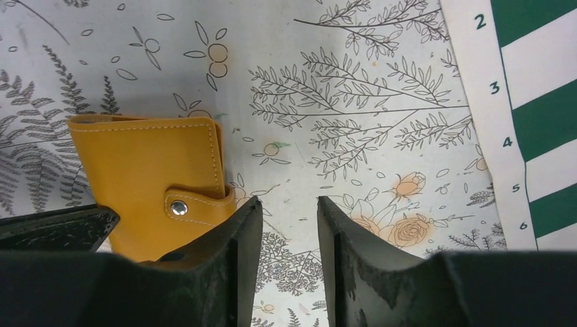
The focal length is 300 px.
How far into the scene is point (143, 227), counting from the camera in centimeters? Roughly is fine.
Around 18 centimeters
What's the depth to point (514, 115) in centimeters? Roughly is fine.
Around 17 centimeters
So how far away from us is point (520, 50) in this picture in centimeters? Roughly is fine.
Around 15 centimeters
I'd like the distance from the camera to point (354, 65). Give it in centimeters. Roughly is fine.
Around 15 centimeters
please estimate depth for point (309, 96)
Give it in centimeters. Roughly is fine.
Around 16 centimeters
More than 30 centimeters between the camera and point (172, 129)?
No
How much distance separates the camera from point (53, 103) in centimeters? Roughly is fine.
Around 15 centimeters
